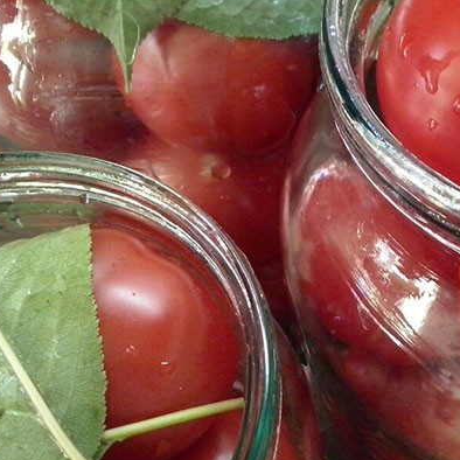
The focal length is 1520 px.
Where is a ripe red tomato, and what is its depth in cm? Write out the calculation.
Pixel: (155, 345)
Edges: (144, 239), (169, 457)
Apparent size = √((169 - 144)² + (457 - 239)²) = 219 px
Actual size ≈ 4.1 cm
Distance = focal length × actual size / apparent size = 1520 × 4.1 / 219 = 28.5 cm
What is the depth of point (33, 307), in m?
0.28
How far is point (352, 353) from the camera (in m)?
0.31
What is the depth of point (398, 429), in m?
0.31
